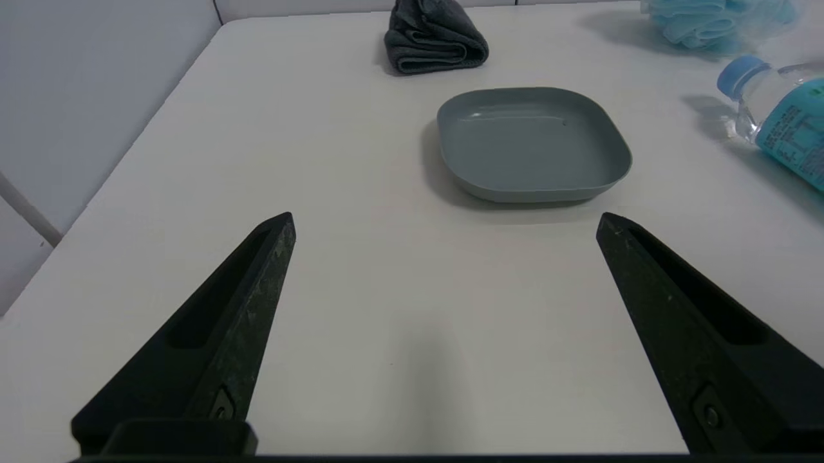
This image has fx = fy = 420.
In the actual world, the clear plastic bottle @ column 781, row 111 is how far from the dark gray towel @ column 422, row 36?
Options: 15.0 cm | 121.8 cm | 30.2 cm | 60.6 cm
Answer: 30.2 cm
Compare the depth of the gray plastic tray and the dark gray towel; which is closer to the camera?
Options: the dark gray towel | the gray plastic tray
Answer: the gray plastic tray
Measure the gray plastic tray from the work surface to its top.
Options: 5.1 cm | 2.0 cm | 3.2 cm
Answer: 2.0 cm
